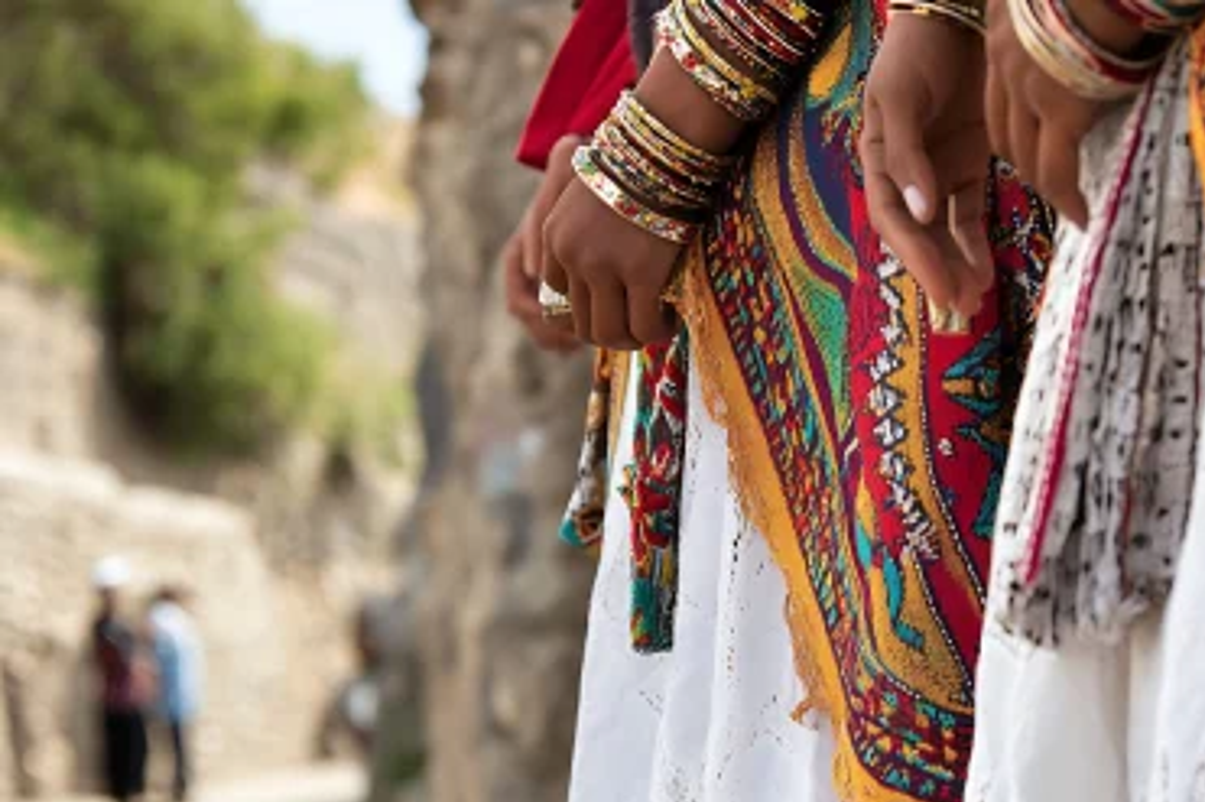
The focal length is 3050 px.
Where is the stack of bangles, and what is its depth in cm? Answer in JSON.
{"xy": [651, 173], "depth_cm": 151.0}
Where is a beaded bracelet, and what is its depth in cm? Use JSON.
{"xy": [631, 202], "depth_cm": 152.0}
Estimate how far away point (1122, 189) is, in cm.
121.4
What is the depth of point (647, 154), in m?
1.50
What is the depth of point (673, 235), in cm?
153.4
